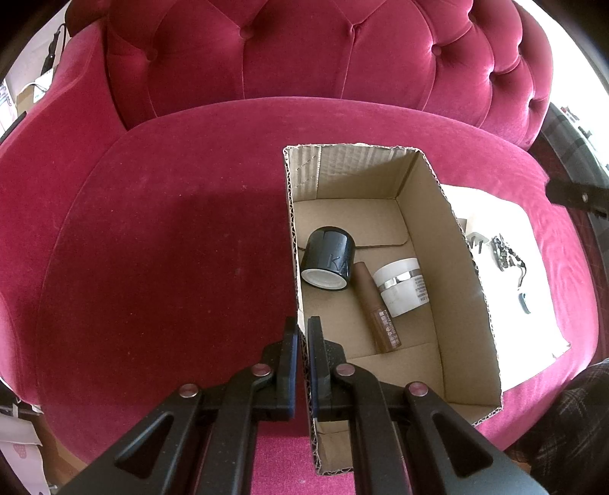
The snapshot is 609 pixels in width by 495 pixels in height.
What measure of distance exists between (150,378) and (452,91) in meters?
0.653

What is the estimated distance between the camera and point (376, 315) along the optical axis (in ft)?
0.533

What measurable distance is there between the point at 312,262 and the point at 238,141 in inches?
8.23

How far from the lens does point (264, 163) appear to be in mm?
246

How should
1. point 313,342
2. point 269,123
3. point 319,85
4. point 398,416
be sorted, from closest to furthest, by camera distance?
1. point 398,416
2. point 313,342
3. point 269,123
4. point 319,85

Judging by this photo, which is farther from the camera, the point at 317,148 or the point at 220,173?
the point at 220,173

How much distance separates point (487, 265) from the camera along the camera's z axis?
0.207 m

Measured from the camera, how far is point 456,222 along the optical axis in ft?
0.450

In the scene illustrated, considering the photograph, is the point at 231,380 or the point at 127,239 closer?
the point at 231,380

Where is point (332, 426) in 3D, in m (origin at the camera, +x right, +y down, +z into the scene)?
(0.020, 0.116, 0.136)

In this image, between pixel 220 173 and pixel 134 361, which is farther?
pixel 220 173

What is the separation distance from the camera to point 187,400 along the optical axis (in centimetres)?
5.9

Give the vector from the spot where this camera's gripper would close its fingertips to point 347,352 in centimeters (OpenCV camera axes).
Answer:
(3.3, 3.2, 3.1)

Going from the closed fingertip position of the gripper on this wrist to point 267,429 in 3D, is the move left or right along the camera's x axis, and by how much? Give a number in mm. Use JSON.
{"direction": "left", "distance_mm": 26}

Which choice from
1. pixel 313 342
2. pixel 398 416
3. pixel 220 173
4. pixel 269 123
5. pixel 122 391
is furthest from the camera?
pixel 269 123

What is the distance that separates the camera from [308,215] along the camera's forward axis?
21.3cm

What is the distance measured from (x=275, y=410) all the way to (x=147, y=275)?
0.180 metres

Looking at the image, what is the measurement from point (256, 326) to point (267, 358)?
8.0 cm

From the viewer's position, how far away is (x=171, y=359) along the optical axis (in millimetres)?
151

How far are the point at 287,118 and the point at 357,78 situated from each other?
6.99 inches

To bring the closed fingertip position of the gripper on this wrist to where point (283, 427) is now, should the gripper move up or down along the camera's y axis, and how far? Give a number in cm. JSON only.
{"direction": "down", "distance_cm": 8.2}

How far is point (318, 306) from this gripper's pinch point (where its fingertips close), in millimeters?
47

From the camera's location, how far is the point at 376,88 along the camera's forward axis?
336 millimetres

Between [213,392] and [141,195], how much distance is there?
0.842 feet

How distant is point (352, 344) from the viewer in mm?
164

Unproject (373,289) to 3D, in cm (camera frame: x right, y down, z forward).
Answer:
(5.3, 2.0, 17.0)

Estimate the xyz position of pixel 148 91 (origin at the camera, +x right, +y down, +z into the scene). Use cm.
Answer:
(-29.6, -32.6, 28.0)
